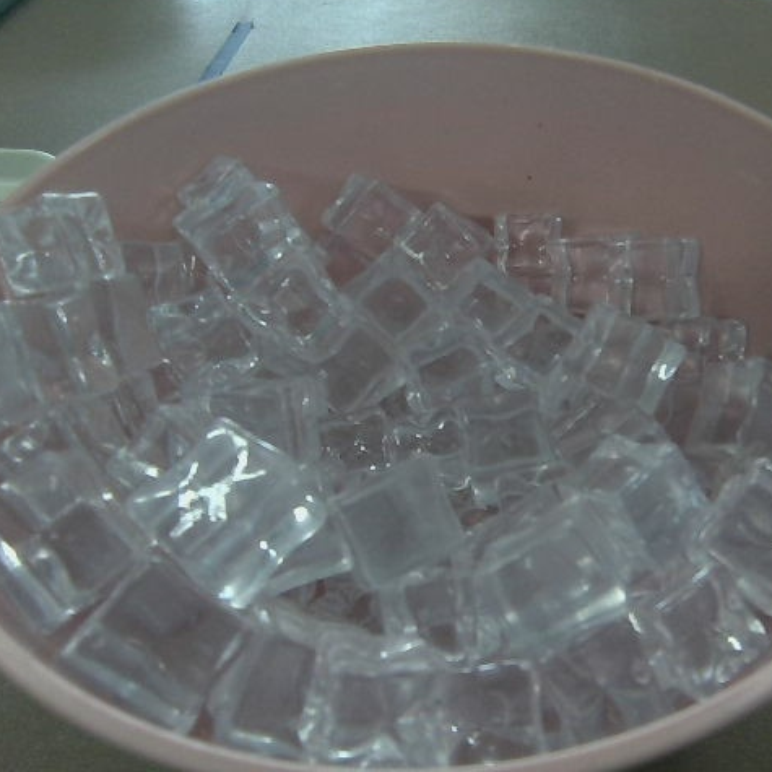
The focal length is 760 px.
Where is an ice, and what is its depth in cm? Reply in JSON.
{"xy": [153, 649], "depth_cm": 11.9}
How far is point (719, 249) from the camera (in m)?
0.21
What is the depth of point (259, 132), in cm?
21.3
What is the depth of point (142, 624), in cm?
12.0
